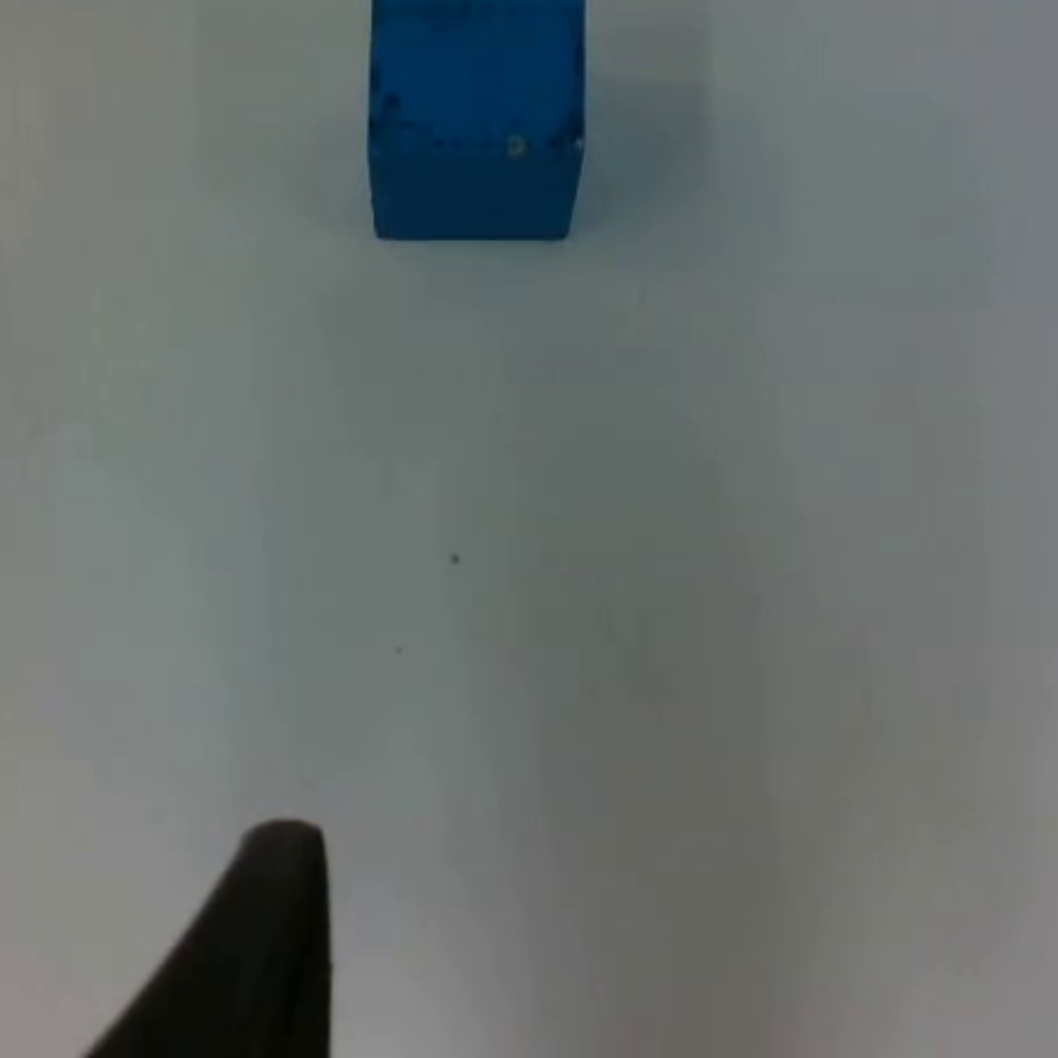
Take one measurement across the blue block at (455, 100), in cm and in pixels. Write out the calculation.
Actual size ≈ 4.8 cm
Edge pixels: (372, 100), (582, 100)
Size in pixels = 582 - 372 = 210 px
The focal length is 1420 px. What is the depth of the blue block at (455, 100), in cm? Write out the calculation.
Distance from the camera = focal length · actual size / size in pixels = 1420 · 4.8 / 210 = 32.5 cm
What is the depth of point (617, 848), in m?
0.34
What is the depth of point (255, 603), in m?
0.36
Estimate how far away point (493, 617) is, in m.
0.36
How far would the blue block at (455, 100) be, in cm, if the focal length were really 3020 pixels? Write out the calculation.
Distance from the camera = focal length · actual size / size in pixels = 3020 · 4.8 / 210 = 69.0 cm
